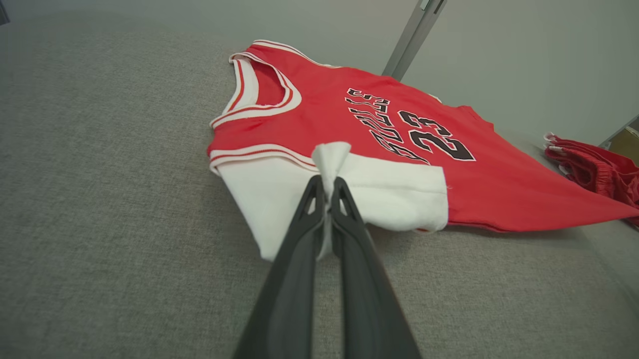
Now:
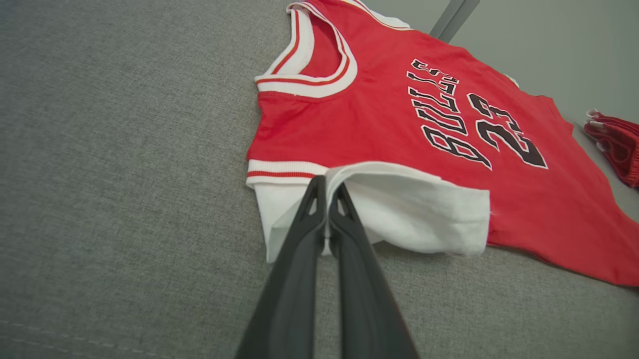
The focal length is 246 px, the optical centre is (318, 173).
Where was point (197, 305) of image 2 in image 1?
out of view
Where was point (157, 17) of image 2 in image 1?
[68, 134]
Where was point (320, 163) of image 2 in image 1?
hidden
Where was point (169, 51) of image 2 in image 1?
[81, 181]
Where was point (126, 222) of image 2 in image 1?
out of view
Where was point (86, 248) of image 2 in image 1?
out of view
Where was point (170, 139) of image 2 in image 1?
[80, 318]
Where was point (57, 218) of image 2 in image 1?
out of view
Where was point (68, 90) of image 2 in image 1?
out of view
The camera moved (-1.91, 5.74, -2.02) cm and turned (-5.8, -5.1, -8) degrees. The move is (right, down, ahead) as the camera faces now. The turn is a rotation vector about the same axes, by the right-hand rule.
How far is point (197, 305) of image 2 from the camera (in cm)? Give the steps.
Match in image 1: out of view, so can't triangulate
Depth by eye ≈ 10.9 cm
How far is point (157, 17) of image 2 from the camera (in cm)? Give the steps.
Match in image 1: (68, 134)
Lens distortion: too large to triangulate
Depth by eye ≈ 18.2 cm
